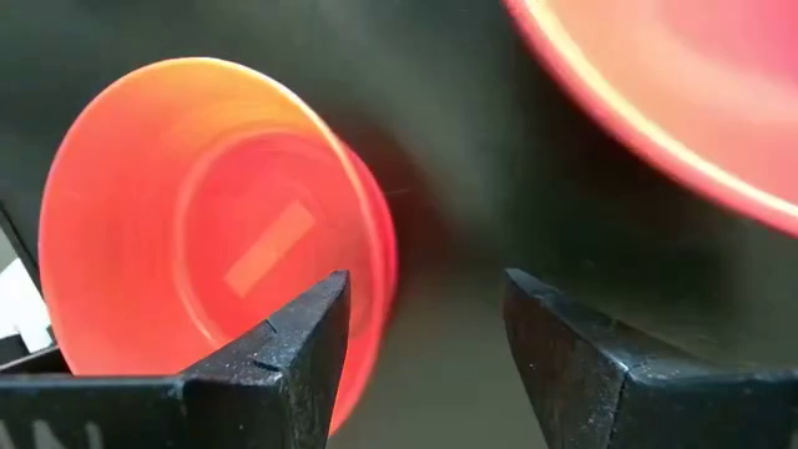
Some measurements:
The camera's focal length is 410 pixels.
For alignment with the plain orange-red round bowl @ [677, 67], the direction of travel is right.
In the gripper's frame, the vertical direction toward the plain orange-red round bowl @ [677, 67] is up.
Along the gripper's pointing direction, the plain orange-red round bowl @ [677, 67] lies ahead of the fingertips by 1.6 centimetres.
